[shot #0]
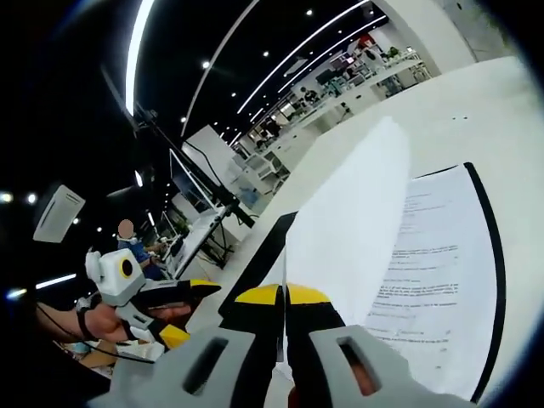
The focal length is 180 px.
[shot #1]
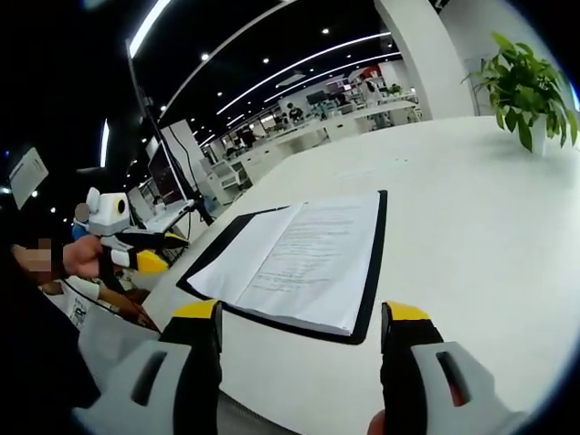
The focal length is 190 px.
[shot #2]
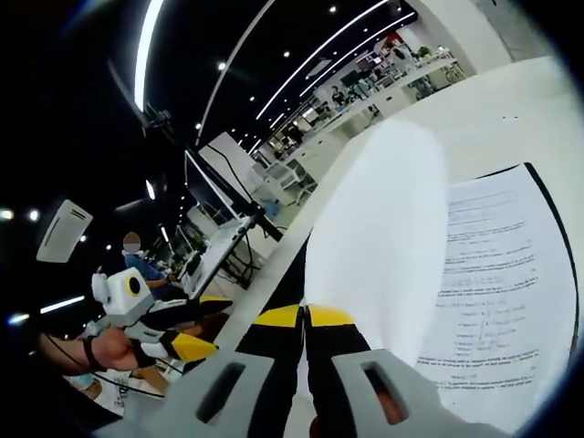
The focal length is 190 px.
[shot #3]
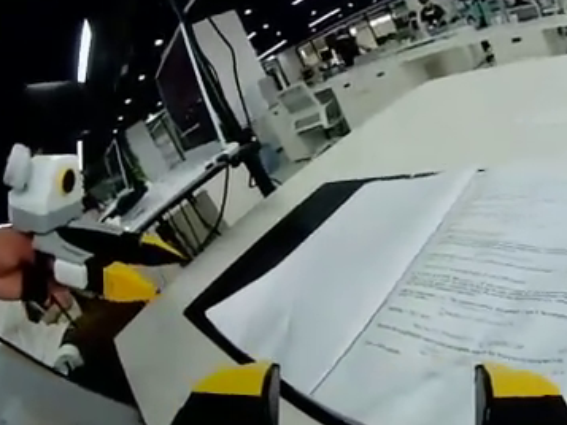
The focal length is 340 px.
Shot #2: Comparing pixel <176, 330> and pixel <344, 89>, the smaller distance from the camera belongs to pixel <176, 330>.
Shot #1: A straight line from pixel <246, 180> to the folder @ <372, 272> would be 3.350 m long.
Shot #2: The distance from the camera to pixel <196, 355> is 0.142 m.
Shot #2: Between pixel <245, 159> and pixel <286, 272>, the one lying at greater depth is pixel <245, 159>.
